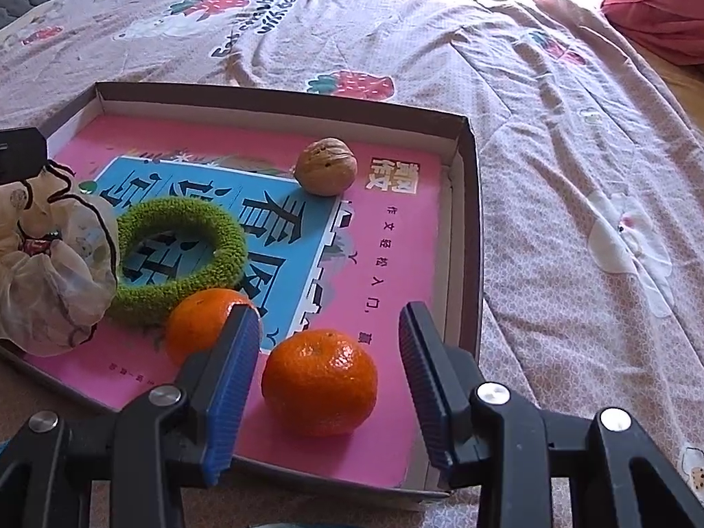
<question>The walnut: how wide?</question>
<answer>34 mm.</answer>
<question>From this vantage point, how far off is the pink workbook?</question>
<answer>213 mm.</answer>
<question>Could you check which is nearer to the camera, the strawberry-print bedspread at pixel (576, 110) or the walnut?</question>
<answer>The walnut.</answer>
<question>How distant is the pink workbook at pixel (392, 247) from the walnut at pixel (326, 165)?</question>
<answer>57 mm.</answer>
